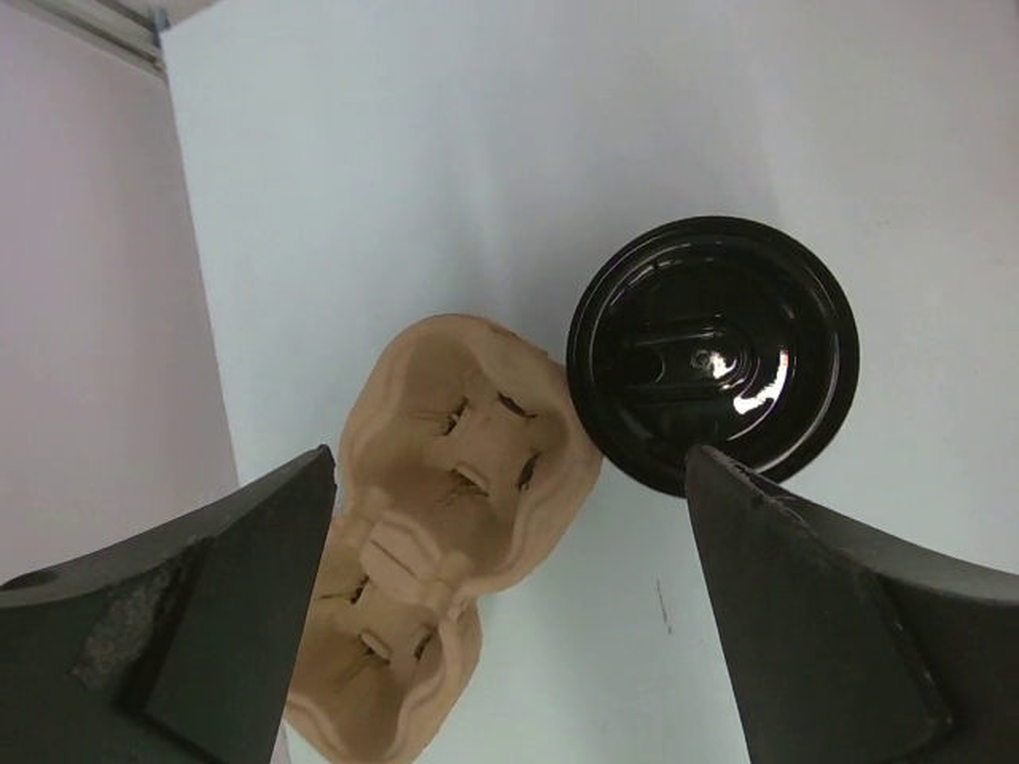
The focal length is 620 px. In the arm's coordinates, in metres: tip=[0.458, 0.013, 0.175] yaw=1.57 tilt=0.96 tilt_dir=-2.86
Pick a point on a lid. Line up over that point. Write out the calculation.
Lid: pixel (712, 333)
Going straight down, the gripper lands at: (578, 443)
Error right in the image ≈ 0.042 m
Error up in the image ≈ 0.036 m
Image right, in the arm's axes = (cos(yaw), sin(yaw)) = (cos(1.57), sin(1.57)) = (0.001, 1.000)
Image up, in the arm's axes = (-sin(yaw), cos(yaw)) = (-1.000, 0.001)
Move = error right * image right + error up * image up = 0.042 * (0.001, 1.000) + 0.036 * (-1.000, 0.001) = (-0.036, 0.042) m
Target = tip + move = (0.458, 0.013) + (-0.036, 0.042) = (0.422, 0.055) m
Distance to move = sqrt((-0.036)^2 + 0.042^2) = 0.055 m
Lined up before moving (within 0.02 m)? 0.055 >= 0.02, so no
